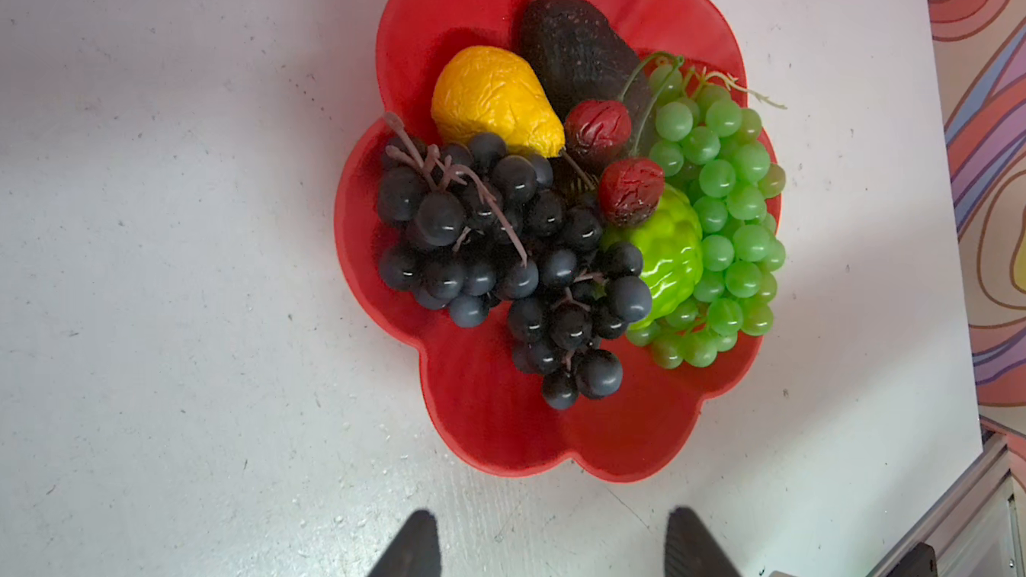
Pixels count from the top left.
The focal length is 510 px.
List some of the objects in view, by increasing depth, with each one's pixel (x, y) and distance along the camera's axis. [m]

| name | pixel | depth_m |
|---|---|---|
| black grape bunch | [483, 226] | 0.199 |
| yellow lemon | [482, 88] | 0.216 |
| green grape bunch | [709, 146] | 0.264 |

